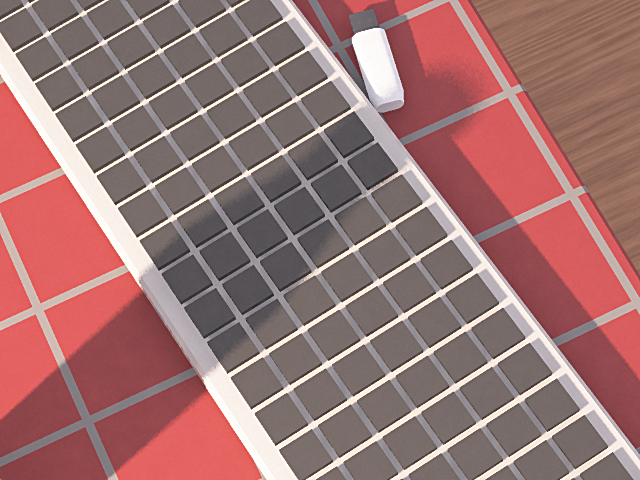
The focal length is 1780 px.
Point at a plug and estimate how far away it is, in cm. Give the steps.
Pixel: (376, 62)
Endpoints: (360, 65), (392, 55)
Size in the image = √((392 - 360)² + (65 - 55)²) = 34 px
Physical size ≈ 1.5 cm
Depth = focal length × physical size / size in the image = 1780 × 1.5 / 34 = 78.5 cm
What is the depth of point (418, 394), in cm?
72.9
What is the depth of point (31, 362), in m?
0.767
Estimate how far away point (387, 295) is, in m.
0.752
